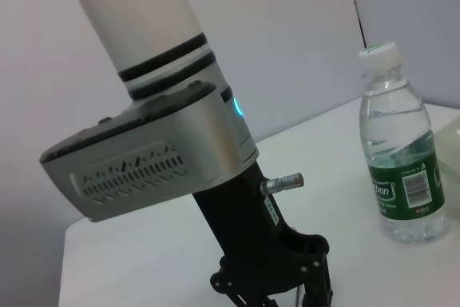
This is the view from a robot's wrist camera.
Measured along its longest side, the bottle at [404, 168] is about 18cm.
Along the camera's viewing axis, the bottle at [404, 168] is 40cm out.
